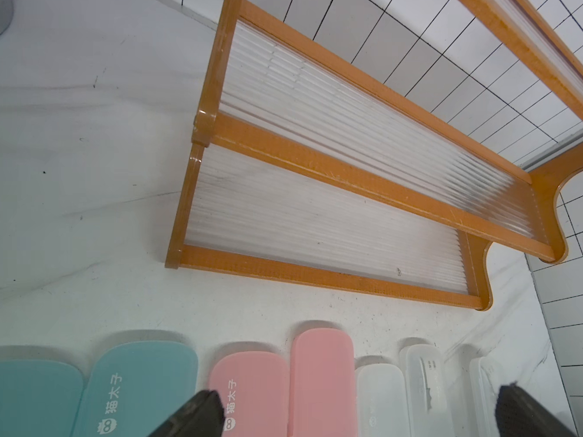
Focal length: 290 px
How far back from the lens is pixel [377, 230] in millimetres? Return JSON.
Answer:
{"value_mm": 439}
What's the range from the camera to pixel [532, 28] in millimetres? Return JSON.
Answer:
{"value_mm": 218}
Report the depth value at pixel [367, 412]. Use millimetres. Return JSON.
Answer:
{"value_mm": 325}
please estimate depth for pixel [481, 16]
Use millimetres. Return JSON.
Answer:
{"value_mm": 160}
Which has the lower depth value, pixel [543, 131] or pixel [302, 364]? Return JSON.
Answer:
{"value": "pixel [302, 364]"}
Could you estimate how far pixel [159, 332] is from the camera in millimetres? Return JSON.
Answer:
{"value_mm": 289}
